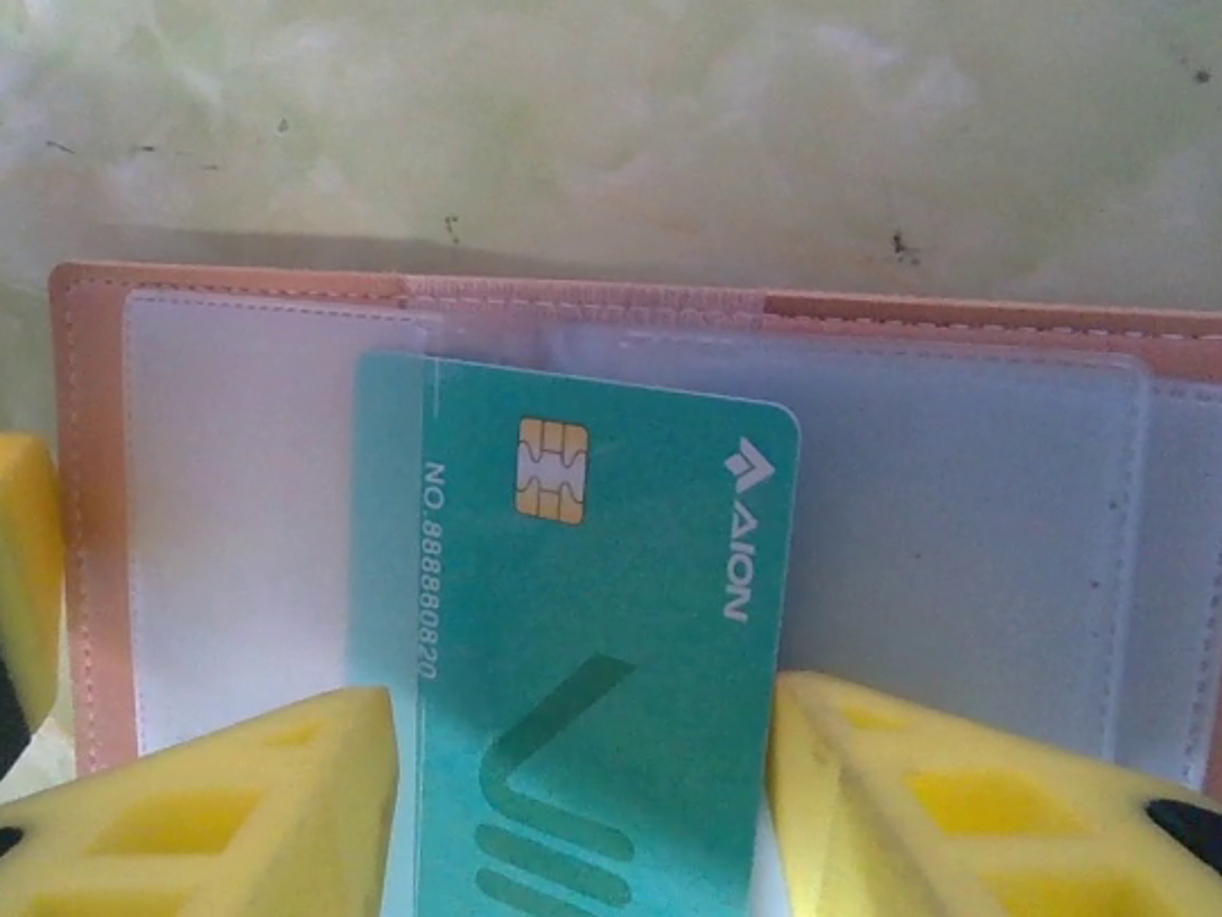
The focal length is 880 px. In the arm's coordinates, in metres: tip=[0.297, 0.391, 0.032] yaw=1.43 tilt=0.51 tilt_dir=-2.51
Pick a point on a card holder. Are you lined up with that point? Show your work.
Card holder: pixel (963, 488)
Going straight down, the gripper lands at: (586, 711)
Gap right in the image ≈ 0.038 m
Gap up in the image ≈ 0.025 m
Image right, in the arm's axes = (cos(yaw), sin(yaw)) = (cos(1.43), sin(1.43)) = (0.140, 0.990)
Image up, in the arm's axes = (-sin(yaw), cos(yaw)) = (-0.990, 0.140)
Move = gap right · image right + gap up · image up = 0.038 · (0.140, 0.990) + 0.025 · (-0.990, 0.140) = (-0.019, 0.041) m
Goal = tip + move = (0.297, 0.391) + (-0.019, 0.041) = (0.278, 0.432) m
Length of the move = √((-0.019)² + 0.041²) = 0.045 m
Lined up (within 0.02 m)? 0.045 ≥ 0.02, so no
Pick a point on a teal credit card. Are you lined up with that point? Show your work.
Teal credit card: pixel (590, 581)
Going straight down, the gripper lands at: (586, 711)
Gap right in the image ≈ 0.001 m
Gap up in the image ≈ 0.015 m
Image right, in the arm's axes = (cos(yaw), sin(yaw)) = (cos(1.43), sin(1.43)) = (0.140, 0.990)
Image up, in the arm's axes = (-sin(yaw), cos(yaw)) = (-0.990, 0.140)
Move = gap right · image right + gap up · image up = 0.001 · (0.140, 0.990) + 0.015 · (-0.990, 0.140) = (-0.015, 0.003) m
Goal = tip + move = (0.297, 0.391) + (-0.015, 0.003) = (0.282, 0.394) m
Length of the move = √((-0.015)² + 0.003²) = 0.015 m
Lined up (within 0.02 m)? 0.015 < 0.02, so yes
